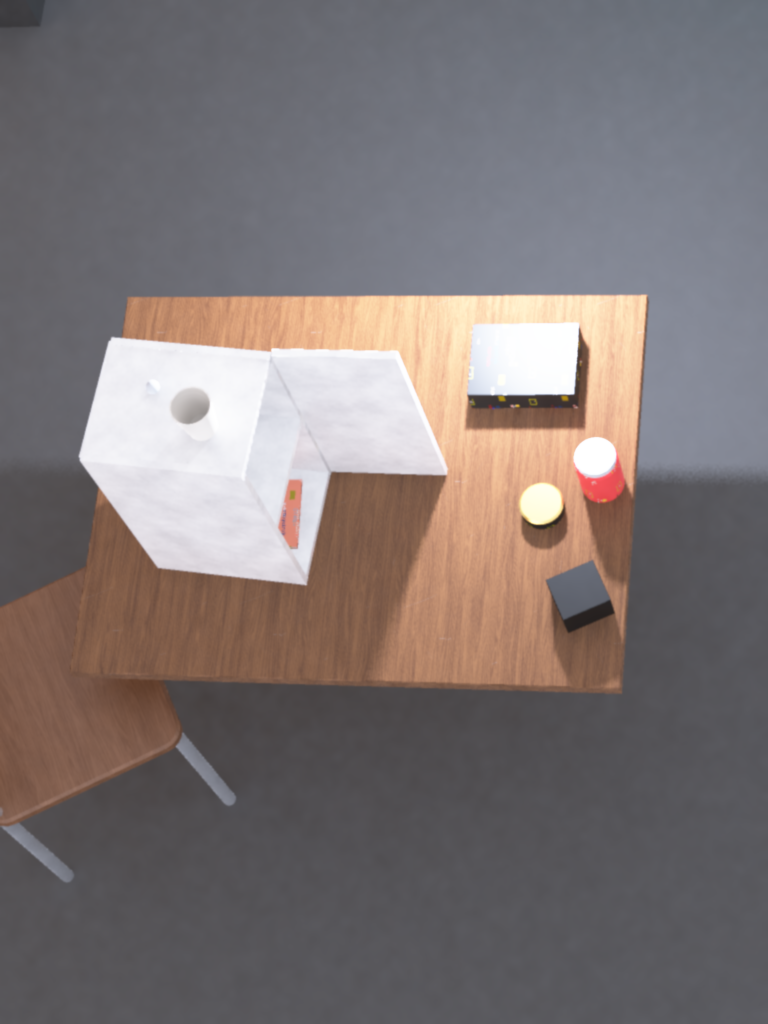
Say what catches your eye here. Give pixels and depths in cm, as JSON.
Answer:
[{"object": "cup", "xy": [194, 412], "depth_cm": 462.9}, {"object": "box", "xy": [580, 596], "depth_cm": 483.3}]

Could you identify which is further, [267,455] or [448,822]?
[448,822]

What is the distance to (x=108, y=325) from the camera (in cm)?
606.6

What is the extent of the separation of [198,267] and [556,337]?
1.29 metres

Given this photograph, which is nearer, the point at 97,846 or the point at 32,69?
the point at 97,846

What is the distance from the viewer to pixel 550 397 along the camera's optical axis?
5.03m

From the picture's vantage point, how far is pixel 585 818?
5.37m

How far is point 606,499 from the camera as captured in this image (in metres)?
4.96

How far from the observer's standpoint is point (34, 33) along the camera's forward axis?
6.44 m

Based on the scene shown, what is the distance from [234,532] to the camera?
484.0cm

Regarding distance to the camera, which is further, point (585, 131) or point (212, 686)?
point (585, 131)

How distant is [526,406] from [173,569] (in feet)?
2.48

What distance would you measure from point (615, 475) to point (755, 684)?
2.450 feet

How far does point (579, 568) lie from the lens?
4855 millimetres

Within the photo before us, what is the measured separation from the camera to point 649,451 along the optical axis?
566.8cm

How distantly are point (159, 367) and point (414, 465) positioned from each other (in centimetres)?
59.8

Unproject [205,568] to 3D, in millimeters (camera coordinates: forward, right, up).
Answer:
(5057, -345, -109)

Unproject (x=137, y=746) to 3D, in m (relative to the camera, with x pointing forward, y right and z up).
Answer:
(5.127, -0.483, -0.459)
